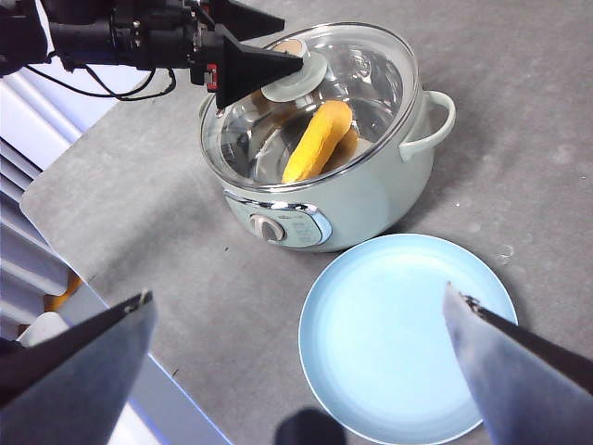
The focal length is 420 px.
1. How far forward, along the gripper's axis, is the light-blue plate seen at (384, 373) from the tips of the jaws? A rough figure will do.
19 cm
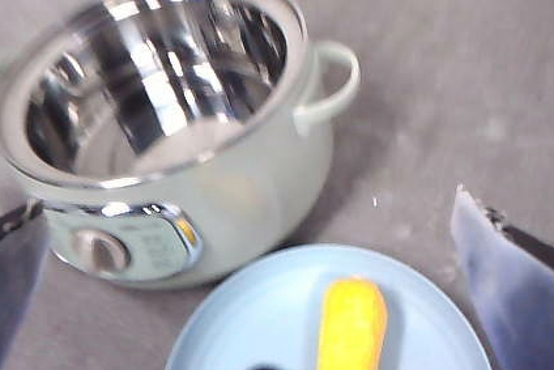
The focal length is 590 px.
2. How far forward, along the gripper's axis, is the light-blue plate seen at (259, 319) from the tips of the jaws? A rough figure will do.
21 cm
